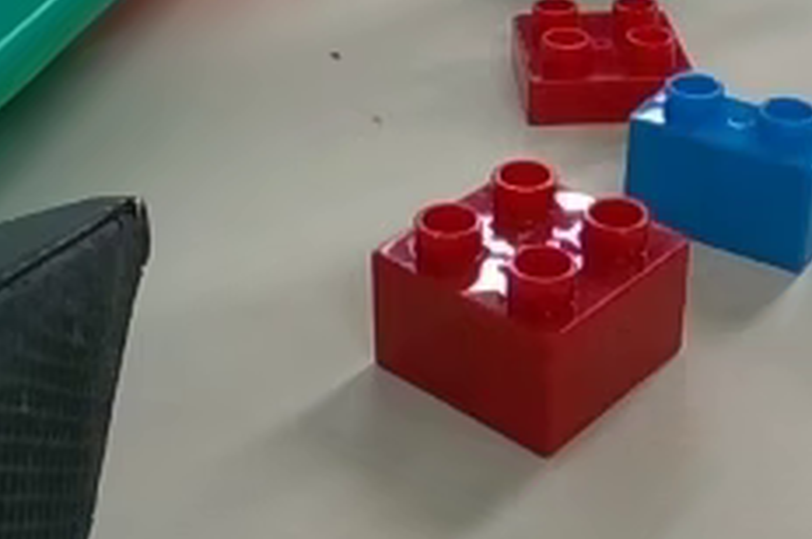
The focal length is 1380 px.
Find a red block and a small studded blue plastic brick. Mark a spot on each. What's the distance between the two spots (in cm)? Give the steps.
Red block: pixel (530, 295), depth: about 18.1 cm
Small studded blue plastic brick: pixel (733, 173), depth: about 22.5 cm
Gap in the image plane: about 3.7 cm
Depth gap = 22.5 - 18.1 = 4.4 cm
Total distance = sqrt(gap in the image plane^2 + depth gap^2) = sqrt(3.7^2 + 4.4^2) = 5.7 cm
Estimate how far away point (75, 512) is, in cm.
8.7
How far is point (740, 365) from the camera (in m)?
0.20
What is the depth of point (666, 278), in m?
0.20
